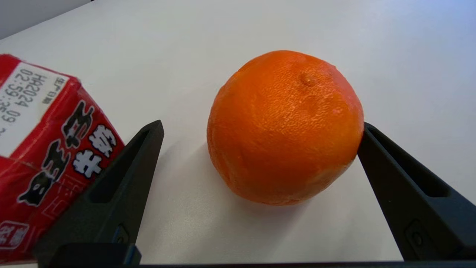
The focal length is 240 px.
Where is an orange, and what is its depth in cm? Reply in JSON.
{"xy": [285, 128], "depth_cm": 8.6}
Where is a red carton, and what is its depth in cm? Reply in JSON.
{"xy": [61, 143], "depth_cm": 6.9}
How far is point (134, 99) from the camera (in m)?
0.168
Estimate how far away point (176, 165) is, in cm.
15.1
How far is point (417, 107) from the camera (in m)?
0.200
